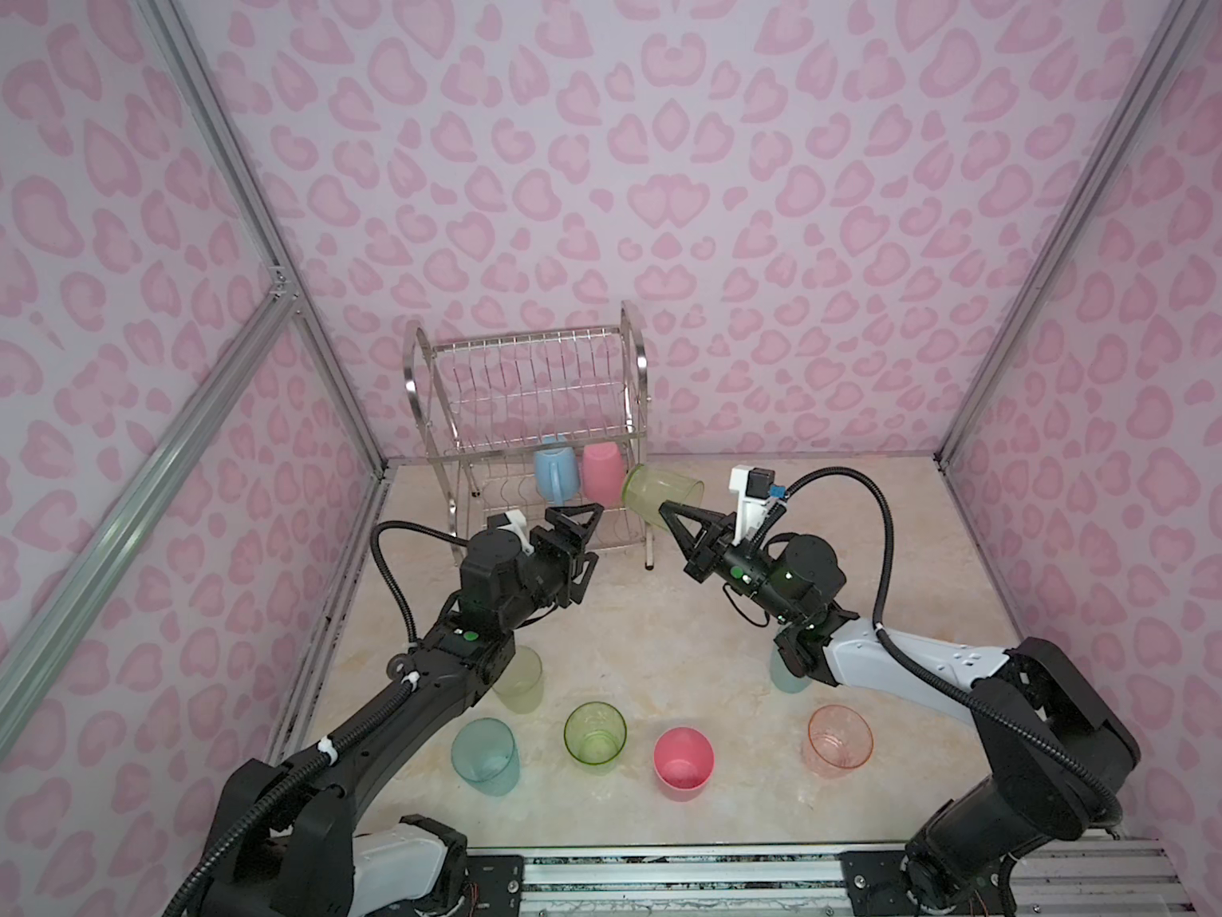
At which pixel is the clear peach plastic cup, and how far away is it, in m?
(837, 740), 0.858 m
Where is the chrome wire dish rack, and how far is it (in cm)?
(561, 394), 117.3 cm
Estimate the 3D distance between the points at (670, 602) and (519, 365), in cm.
55.3
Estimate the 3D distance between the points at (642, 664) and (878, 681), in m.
0.422
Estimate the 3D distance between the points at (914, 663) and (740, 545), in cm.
22.9
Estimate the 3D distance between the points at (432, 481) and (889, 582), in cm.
65.5
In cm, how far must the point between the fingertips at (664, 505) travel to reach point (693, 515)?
4.7
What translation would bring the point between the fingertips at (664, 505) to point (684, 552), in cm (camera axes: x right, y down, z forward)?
2.5, 5.9, -1.9
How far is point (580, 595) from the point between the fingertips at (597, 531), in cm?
9.1
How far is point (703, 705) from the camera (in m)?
0.904
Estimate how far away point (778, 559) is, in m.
0.653
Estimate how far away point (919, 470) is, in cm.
121.8
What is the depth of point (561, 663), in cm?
95.2
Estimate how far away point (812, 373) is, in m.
1.116
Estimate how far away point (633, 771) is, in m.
0.841
